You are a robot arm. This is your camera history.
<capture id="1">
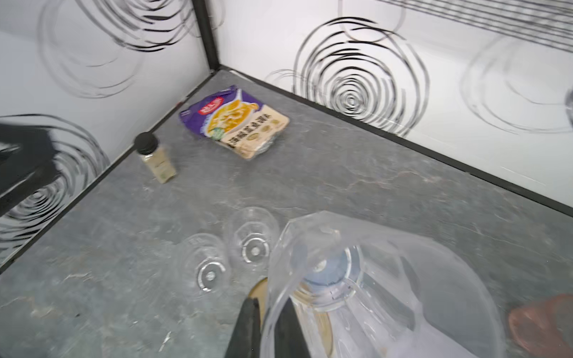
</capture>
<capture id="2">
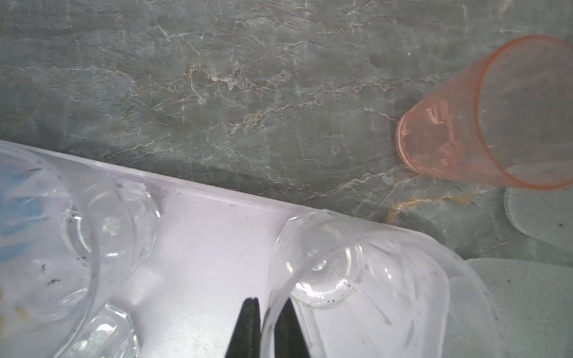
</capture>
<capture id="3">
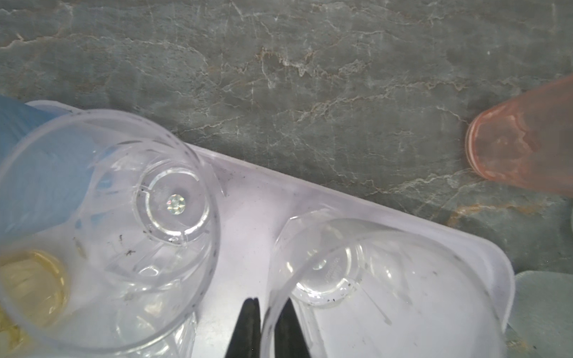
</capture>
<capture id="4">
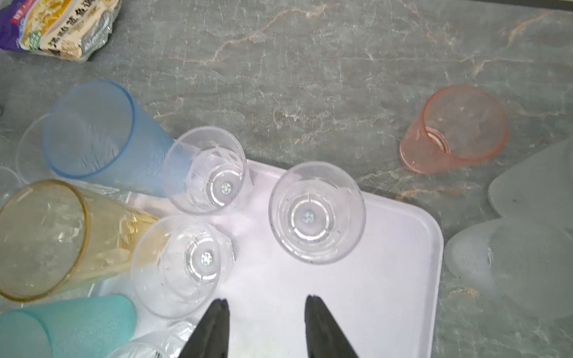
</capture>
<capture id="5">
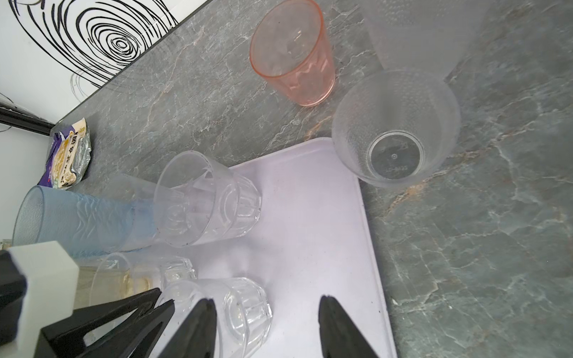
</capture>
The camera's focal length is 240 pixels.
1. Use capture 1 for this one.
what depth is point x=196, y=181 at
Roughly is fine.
50 cm.
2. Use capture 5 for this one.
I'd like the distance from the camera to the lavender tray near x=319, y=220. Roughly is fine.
25 cm.
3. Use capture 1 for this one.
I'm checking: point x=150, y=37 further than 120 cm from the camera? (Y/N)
N.
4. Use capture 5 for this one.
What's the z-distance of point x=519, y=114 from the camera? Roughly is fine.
20 cm.
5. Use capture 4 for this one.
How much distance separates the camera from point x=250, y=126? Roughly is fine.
33 cm.
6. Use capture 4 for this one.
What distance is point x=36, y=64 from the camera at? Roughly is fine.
37 cm.
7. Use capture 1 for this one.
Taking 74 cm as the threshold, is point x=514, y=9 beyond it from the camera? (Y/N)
N.
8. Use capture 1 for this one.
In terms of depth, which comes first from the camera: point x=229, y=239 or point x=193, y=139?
Point x=229, y=239.
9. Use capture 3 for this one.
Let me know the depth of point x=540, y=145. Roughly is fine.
15 cm.
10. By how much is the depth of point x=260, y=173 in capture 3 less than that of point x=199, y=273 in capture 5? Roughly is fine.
13 cm.
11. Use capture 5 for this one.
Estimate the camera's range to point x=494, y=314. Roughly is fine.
18 cm.
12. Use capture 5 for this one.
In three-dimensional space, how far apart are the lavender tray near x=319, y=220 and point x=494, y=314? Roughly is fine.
14 cm.
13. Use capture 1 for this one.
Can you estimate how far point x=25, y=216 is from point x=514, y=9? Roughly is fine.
92 cm.
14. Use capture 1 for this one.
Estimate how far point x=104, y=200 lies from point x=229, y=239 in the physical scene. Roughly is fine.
28 cm.
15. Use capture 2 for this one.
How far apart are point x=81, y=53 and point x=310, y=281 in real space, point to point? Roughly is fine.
23 cm.
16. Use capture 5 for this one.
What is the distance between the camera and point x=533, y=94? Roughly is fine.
20 cm.
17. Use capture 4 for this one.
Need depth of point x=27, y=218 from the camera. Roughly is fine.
18 cm.
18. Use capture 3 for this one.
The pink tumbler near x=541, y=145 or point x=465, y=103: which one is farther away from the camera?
Point x=465, y=103.
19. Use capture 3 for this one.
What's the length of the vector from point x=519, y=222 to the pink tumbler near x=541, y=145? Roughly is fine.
9 cm.
